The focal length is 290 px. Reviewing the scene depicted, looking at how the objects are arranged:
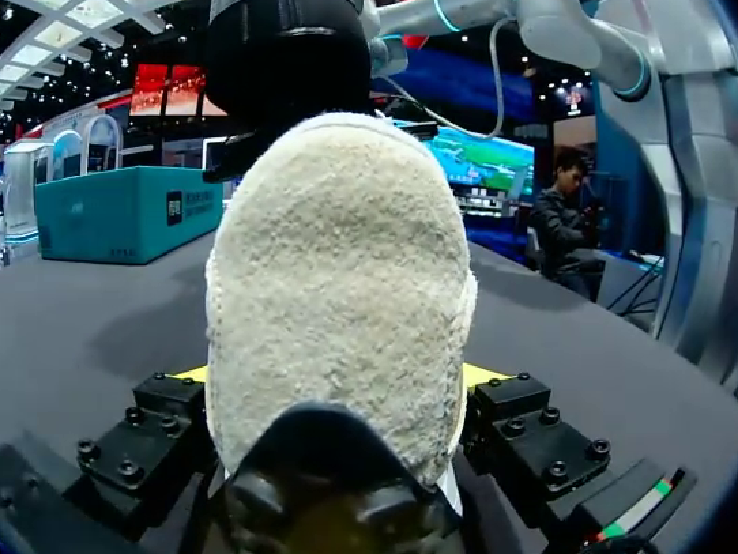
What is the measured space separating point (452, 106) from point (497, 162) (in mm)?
719

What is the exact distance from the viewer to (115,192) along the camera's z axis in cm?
27.0

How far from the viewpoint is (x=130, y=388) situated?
4.50 inches

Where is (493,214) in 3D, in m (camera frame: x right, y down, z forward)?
(1.189, -0.578, 2.516)

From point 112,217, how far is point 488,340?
481mm

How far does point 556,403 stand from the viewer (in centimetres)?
13.6

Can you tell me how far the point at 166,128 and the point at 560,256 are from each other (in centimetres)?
557.9

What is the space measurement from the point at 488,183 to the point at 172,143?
16.055ft

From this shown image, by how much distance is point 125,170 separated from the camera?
265 millimetres

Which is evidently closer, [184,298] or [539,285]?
[184,298]

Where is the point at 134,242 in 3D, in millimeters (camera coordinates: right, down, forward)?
(-324, -42, 300)

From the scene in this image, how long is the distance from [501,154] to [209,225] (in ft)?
8.620

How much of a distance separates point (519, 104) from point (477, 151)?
1013 mm

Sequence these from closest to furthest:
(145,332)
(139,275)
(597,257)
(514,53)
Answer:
(145,332) → (139,275) → (597,257) → (514,53)

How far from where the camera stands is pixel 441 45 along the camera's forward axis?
9.373ft

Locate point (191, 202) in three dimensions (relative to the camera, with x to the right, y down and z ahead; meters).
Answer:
(-0.331, -0.136, 0.452)

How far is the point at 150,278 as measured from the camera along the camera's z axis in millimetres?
275

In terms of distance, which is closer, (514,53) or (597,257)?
(597,257)

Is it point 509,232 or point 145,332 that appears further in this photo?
point 509,232

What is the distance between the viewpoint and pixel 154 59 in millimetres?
2683

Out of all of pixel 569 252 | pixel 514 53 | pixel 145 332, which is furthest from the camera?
pixel 514 53

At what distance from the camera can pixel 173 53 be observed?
9.235 feet

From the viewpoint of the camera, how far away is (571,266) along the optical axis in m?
1.216
